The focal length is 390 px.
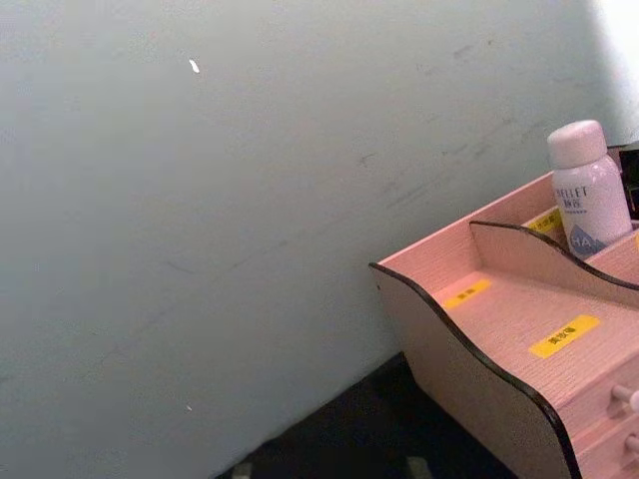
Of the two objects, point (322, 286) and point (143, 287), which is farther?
point (322, 286)

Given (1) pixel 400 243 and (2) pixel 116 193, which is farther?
(1) pixel 400 243

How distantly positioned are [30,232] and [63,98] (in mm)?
110

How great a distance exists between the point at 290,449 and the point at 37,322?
26.8 cm

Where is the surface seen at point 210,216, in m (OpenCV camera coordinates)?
(-0.101, -0.016, 0.359)

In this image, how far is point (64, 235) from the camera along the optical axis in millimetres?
322

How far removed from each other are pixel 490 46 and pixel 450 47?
0.171ft

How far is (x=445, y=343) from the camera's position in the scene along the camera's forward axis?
30.2 centimetres

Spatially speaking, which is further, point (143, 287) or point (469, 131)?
point (469, 131)

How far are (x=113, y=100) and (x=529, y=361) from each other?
38.2 cm

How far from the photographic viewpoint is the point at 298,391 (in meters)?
0.42

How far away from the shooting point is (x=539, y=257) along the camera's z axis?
0.34 m

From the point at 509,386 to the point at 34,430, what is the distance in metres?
0.39

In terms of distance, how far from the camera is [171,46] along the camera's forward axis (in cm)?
32.4

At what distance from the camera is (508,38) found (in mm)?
431

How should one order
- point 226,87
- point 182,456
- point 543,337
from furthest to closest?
point 182,456 → point 226,87 → point 543,337

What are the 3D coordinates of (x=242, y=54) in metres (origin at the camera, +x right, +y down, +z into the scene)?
(-0.069, -0.157, 0.343)

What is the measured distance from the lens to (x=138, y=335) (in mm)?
357

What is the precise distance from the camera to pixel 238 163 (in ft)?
1.18

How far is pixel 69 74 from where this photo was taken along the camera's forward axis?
30.4cm

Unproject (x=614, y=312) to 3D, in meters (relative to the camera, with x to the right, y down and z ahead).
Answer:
(0.218, 0.059, 0.290)

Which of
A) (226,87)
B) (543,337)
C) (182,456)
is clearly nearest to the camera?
(543,337)

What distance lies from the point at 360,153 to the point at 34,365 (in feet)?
1.15
